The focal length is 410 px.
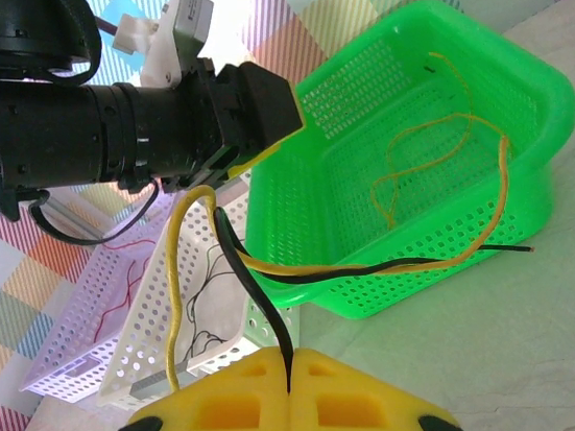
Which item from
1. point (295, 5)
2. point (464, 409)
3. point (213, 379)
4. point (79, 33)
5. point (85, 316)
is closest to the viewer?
point (213, 379)

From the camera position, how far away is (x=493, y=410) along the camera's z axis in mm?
250

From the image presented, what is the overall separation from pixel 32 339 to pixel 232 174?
747 millimetres

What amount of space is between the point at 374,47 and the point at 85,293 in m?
0.633

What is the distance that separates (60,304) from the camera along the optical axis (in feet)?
2.813

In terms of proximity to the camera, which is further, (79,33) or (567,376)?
(567,376)

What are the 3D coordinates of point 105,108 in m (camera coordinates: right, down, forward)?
(-0.098, -0.058, 0.220)

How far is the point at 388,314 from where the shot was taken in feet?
1.138

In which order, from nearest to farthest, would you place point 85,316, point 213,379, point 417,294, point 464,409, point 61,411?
point 213,379 < point 464,409 < point 417,294 < point 61,411 < point 85,316

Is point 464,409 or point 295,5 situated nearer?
point 464,409

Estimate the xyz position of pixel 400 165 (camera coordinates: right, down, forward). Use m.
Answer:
(0.126, -0.056, 0.460)

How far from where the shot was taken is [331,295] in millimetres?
315

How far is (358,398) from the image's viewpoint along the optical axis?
71mm

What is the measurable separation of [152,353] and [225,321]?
94 mm

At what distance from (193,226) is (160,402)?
22.36 inches

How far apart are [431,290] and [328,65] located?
0.344 metres

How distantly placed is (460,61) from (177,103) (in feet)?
0.976

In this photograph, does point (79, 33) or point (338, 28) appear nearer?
point (79, 33)

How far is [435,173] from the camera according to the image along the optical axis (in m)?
0.412

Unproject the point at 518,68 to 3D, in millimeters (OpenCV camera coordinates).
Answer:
(161, -102, 285)

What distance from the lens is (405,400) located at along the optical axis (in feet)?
0.223

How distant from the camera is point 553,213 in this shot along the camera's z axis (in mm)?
307

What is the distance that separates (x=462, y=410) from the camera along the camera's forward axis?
0.856ft
